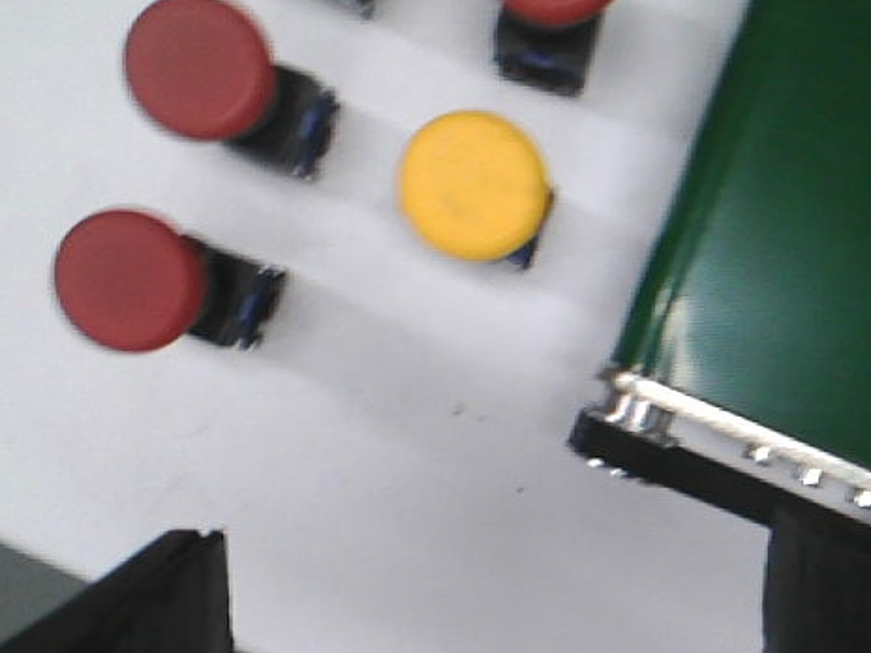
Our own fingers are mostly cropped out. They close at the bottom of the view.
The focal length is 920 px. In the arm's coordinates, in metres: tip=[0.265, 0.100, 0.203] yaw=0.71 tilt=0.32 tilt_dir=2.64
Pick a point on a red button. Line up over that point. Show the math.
Red button: at (199, 62)
Spot straight below the gripper: (547, 445)
Error right in the picture ~ -0.089 m
Error up in the picture ~ 0.103 m
Picture right, in the arm's axes = (cos(yaw), sin(yaw)) = (cos(0.71), sin(0.71)) = (0.758, 0.652)
Picture up, in the arm's axes = (-sin(yaw), cos(yaw)) = (-0.652, 0.758)
Move = error right * picture right + error up * picture up = -0.089 * (0.758, 0.652) + 0.103 * (-0.652, 0.758) = (-0.135, 0.020) m
Goal = tip + move = (0.265, 0.100) + (-0.135, 0.020) = (0.130, 0.120) m
Length of the move = sqrt((-0.135)**2 + 0.020**2) = 0.136 m
Lined up already (within 0.02 m)? 0.136 >= 0.02, so no
